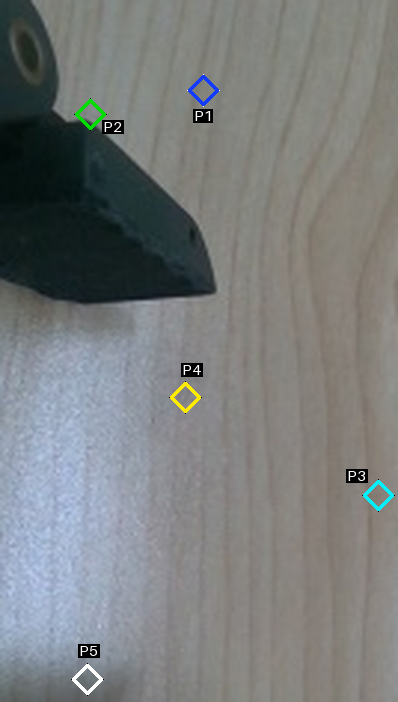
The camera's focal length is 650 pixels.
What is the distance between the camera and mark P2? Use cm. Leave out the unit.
11.8

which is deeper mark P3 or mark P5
mark P3

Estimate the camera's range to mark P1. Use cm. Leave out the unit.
13.0

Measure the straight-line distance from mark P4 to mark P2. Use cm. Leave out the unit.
5.1

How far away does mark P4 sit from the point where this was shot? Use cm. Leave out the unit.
11.9

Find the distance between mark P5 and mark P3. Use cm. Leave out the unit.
7.2

